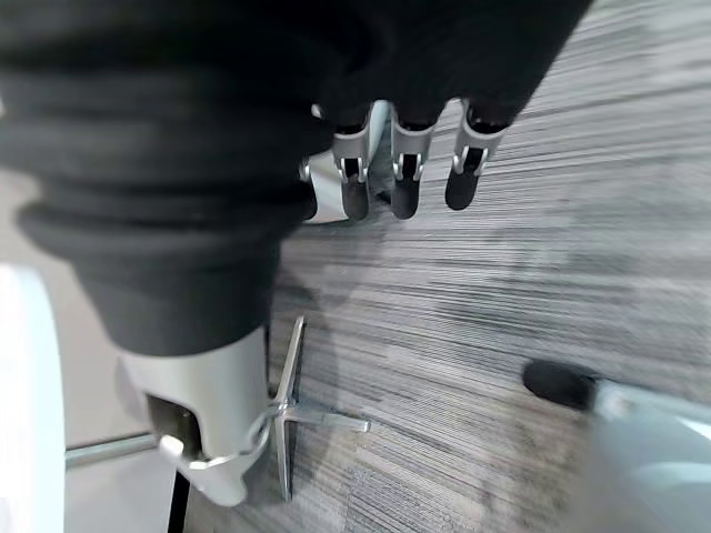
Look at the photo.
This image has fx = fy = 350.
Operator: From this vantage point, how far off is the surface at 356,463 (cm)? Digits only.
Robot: 72.3
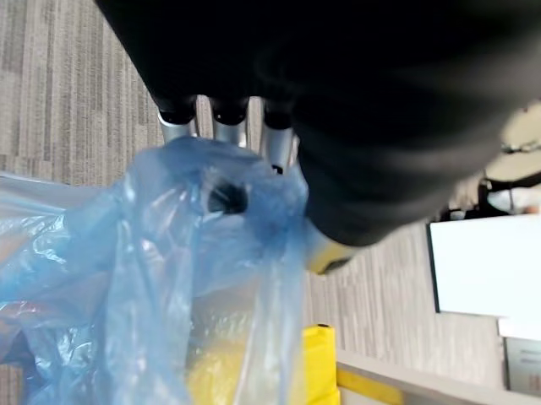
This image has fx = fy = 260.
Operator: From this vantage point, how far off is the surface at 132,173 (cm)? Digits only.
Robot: 11.3
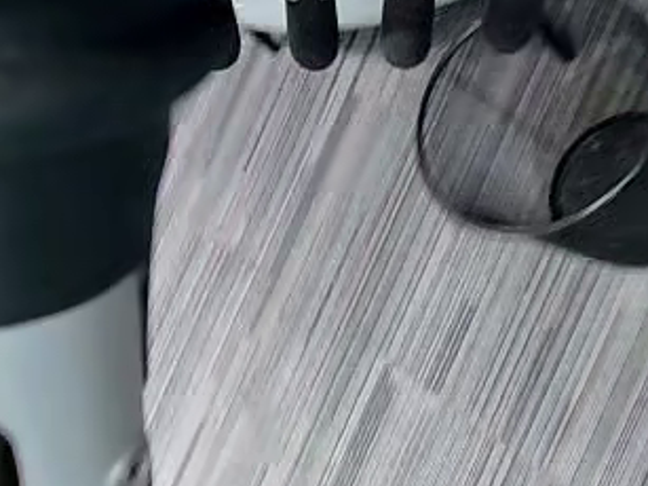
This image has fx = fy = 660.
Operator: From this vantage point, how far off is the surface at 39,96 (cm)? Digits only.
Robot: 7.3
